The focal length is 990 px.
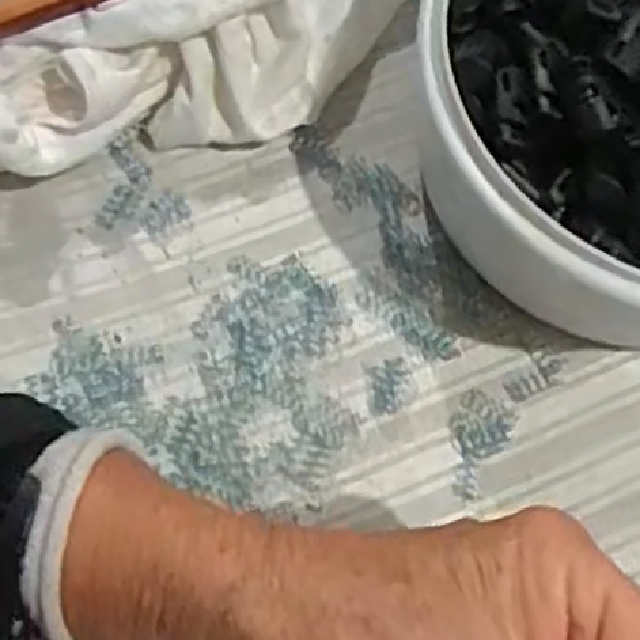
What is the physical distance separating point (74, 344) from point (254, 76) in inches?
4.41

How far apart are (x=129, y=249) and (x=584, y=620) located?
0.186m

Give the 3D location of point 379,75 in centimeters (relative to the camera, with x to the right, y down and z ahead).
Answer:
(2.2, -9.1, 36.5)

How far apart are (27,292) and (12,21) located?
91 millimetres

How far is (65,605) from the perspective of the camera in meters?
0.246

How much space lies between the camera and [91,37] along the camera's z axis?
31.8 centimetres

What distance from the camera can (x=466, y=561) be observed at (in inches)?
9.30

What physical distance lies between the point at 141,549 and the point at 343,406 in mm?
109

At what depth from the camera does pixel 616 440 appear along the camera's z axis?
335 millimetres

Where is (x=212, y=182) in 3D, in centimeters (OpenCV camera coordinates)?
(-3.8, -4.9, 34.9)

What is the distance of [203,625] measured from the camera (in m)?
0.230

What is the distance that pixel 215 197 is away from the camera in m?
0.347

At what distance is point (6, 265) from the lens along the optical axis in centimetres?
33.1

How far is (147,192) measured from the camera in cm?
34.4

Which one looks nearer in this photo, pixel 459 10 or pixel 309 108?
pixel 459 10

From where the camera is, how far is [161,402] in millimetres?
322

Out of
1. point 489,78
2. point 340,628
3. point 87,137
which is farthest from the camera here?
point 87,137

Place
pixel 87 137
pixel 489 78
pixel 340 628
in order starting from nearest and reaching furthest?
pixel 340 628
pixel 489 78
pixel 87 137

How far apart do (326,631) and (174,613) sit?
0.036 meters

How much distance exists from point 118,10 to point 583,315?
0.186m

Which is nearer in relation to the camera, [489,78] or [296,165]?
[489,78]

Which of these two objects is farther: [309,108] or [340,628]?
[309,108]

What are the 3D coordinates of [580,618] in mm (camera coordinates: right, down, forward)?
(58, 66, 233)
